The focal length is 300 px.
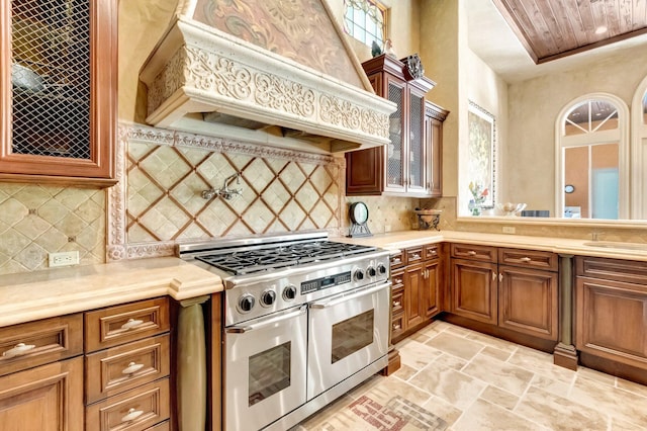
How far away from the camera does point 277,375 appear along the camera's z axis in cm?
161

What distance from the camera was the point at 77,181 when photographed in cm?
136

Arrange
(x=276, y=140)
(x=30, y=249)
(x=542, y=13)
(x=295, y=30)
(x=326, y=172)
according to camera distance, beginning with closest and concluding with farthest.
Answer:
(x=30, y=249) < (x=295, y=30) < (x=276, y=140) < (x=326, y=172) < (x=542, y=13)

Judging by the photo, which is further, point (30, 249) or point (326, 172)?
point (326, 172)

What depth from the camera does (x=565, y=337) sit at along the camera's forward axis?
2.45m

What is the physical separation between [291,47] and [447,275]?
8.57 feet

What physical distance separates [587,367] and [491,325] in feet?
2.40

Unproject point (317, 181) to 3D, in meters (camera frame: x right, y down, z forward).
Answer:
(-0.05, -0.31, 2.78)

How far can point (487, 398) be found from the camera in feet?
6.65

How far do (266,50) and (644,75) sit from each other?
5.81 m

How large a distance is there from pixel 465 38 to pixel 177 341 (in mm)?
4560

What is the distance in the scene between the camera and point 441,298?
3.22 meters

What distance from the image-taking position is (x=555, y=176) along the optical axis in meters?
5.19

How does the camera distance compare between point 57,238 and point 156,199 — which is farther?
point 156,199

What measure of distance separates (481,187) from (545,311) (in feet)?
9.01

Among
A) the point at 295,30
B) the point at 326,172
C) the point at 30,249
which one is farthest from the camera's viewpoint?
the point at 326,172

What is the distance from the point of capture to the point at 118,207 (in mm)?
1760

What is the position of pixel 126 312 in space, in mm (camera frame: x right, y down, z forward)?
(-799, 392, 1231)

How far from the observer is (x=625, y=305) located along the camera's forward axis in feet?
7.20

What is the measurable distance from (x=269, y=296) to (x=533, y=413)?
1.81 m

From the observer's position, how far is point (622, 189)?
468 cm

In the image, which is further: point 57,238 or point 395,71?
point 395,71

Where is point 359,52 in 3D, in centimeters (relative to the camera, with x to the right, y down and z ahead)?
(40, -183, 340)
